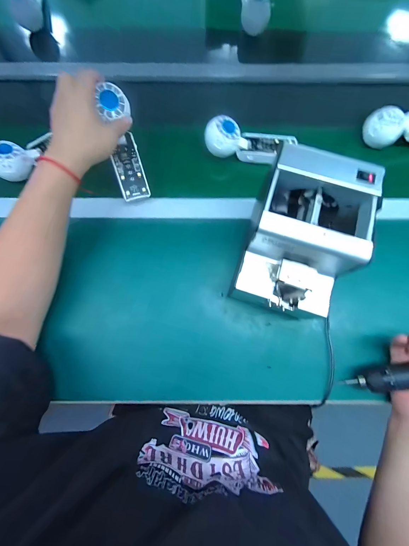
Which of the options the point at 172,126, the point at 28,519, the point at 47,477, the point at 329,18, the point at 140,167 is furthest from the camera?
the point at 329,18

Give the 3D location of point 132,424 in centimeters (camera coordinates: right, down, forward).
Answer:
(-10.3, 21.7, 32.8)

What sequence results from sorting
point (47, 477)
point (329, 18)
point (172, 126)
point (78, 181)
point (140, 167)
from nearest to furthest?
point (47, 477), point (78, 181), point (140, 167), point (172, 126), point (329, 18)

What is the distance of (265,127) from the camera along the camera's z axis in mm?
608

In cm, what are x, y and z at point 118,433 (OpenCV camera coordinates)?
(-11.4, 21.3, 30.3)

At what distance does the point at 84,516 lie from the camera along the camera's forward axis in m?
0.190

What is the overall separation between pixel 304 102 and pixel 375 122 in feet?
0.717

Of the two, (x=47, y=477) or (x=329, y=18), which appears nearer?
(x=47, y=477)

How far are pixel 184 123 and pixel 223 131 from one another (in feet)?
0.661

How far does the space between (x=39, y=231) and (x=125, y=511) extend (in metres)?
0.335

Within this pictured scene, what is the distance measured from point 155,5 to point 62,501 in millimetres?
1118

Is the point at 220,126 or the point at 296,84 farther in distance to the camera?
the point at 296,84

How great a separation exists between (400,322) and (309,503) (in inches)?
13.58

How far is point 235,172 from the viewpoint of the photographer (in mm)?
474

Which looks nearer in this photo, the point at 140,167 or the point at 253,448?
the point at 253,448

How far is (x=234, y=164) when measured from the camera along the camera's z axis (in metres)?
0.459

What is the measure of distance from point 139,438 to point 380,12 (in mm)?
1198

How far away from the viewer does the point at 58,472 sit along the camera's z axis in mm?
215

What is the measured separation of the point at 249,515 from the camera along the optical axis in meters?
0.226

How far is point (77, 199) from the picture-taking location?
1.330 feet

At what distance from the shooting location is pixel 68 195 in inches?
12.57

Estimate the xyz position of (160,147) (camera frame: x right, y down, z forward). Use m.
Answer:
(-0.104, -0.295, 0.537)

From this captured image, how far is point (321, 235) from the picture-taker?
247 millimetres
